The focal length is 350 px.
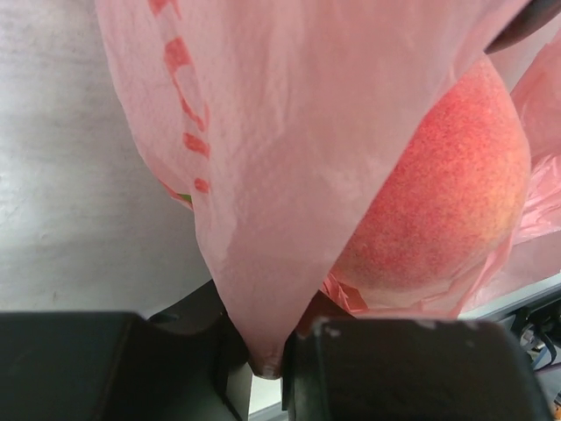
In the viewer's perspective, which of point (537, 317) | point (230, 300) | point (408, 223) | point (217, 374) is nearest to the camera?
point (217, 374)

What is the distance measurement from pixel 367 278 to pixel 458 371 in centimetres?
8.8

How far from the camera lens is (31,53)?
90 mm

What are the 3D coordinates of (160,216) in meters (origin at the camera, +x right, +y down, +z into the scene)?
(-0.043, 0.001, 0.125)

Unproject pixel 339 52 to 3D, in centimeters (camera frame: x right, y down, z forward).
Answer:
(1.2, -3.2, 6.8)

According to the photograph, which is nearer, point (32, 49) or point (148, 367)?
point (148, 367)

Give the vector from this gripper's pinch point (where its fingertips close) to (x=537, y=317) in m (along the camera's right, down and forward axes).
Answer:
(0.292, 0.097, 0.228)

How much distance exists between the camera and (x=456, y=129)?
10.1 centimetres

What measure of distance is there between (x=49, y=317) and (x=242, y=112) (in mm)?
53

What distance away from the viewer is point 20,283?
10.9 centimetres

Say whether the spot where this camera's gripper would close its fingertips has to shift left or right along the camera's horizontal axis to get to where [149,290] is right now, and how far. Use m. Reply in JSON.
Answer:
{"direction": "left", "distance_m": 0.045}

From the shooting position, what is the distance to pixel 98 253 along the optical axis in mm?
118

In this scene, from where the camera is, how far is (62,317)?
33 millimetres

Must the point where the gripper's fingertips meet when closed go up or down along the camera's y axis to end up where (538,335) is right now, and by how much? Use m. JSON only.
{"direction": "down", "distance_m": 0.124}

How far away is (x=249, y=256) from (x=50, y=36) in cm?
8.0

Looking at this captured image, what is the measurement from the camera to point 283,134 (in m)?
0.072

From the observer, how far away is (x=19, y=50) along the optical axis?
3.51 inches

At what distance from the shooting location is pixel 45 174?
0.102 metres

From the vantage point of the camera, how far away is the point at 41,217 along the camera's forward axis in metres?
0.106

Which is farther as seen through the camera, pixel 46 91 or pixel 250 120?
pixel 46 91

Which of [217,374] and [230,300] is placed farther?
[230,300]

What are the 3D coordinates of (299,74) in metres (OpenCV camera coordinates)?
(0.004, -0.028, 0.069)

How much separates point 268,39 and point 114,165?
69 mm

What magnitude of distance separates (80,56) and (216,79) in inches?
1.97

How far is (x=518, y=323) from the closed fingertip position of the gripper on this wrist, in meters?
0.358

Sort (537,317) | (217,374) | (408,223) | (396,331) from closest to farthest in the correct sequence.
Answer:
1. (396,331)
2. (217,374)
3. (408,223)
4. (537,317)

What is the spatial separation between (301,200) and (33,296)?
0.099m
